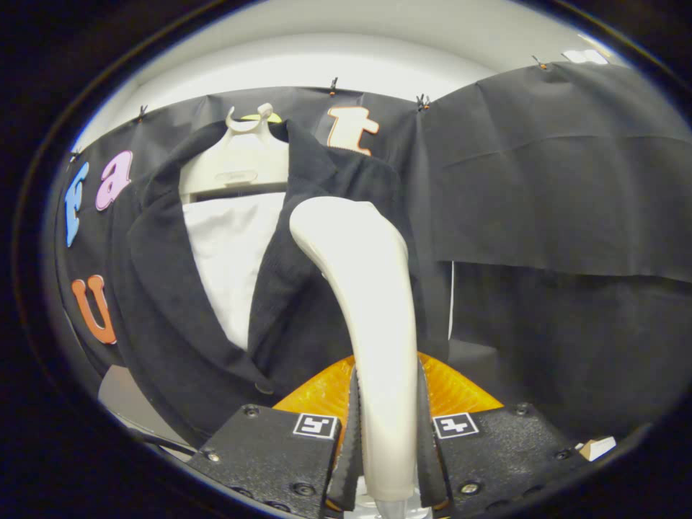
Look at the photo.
camera-to-white shirt at (233, 252) distance	8.2 in.
measured depth of the black cloth wall at (571, 181)	10.7 in.
the spot at (432, 197) observed depth	28.9 in.
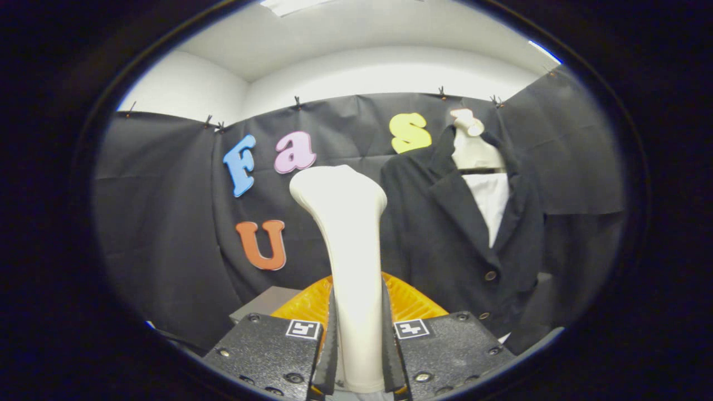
camera-to-dark jacket at (446, 234) distance	10.9 in.
measured depth of the spot at (242, 194)	30.4 in.
the cream-white garment steamer at (348, 250) observed depth	4.3 in.
